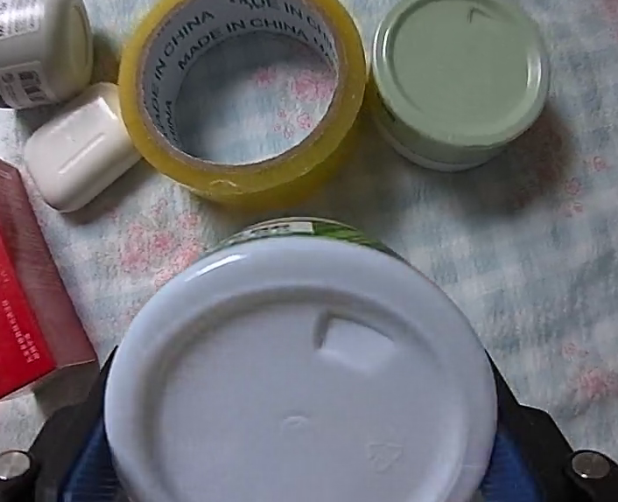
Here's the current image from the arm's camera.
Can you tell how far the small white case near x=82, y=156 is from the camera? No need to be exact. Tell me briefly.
The z-distance from the camera to the small white case near x=82, y=156 is 23 cm.

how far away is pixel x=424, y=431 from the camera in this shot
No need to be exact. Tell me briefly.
In camera coordinates, pixel x=424, y=431 has a depth of 9 cm.

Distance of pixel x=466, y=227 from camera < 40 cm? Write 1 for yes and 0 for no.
1

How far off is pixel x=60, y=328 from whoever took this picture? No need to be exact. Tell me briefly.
The camera sees pixel x=60, y=328 at a depth of 22 cm.

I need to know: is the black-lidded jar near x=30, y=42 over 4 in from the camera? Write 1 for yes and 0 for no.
1

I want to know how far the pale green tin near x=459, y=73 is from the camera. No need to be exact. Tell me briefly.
The pale green tin near x=459, y=73 has a depth from the camera of 19 cm.

